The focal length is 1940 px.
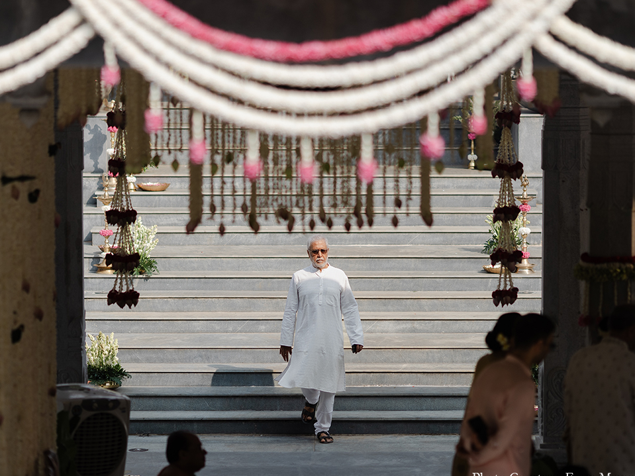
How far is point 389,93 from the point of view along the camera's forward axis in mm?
6182

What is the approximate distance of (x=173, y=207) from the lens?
93.0ft

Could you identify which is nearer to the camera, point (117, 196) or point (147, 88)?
point (147, 88)

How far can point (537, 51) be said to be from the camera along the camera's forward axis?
23.1 feet

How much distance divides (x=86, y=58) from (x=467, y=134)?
396 centimetres

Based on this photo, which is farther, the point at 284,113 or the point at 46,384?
the point at 46,384

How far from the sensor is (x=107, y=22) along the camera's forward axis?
20.6 ft

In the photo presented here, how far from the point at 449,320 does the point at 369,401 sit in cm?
388

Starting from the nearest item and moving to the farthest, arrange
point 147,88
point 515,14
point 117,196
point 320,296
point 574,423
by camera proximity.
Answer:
point 515,14 < point 147,88 < point 574,423 < point 117,196 < point 320,296

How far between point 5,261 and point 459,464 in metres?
2.57

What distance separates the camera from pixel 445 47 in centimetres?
614

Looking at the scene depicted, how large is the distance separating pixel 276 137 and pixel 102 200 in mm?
20100

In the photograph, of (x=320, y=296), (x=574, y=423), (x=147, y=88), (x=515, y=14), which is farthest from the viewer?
(x=320, y=296)

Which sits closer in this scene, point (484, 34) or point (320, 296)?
point (484, 34)

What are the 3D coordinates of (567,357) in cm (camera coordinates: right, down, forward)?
(186, 89, 1451)

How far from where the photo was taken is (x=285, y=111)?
663cm

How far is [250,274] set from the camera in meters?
23.8

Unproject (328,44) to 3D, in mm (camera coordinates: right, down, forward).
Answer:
(36, -625, 6282)

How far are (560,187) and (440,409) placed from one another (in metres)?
3.95

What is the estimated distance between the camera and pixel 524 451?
27.4ft

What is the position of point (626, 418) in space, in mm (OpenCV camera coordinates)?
(1536, 897, 9686)

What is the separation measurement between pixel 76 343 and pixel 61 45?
8247mm

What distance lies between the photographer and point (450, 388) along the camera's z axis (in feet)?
59.5
